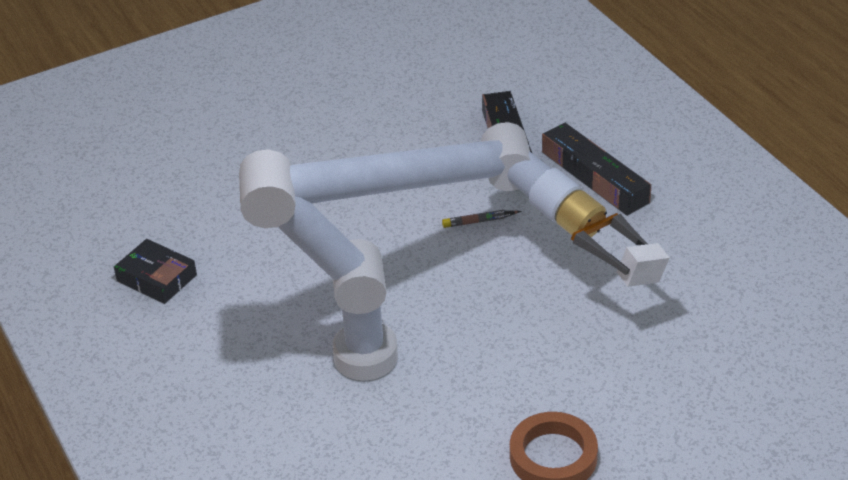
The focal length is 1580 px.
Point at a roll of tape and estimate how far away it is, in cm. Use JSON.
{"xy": [557, 427], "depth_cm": 199.8}
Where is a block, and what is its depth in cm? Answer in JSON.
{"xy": [644, 264], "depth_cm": 203.9}
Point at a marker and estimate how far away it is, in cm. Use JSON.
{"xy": [477, 218], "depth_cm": 231.2}
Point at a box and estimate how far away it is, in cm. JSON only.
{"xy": [596, 168], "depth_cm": 234.5}
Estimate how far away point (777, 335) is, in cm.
212.2
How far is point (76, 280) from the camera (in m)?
2.263
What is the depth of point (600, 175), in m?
2.332
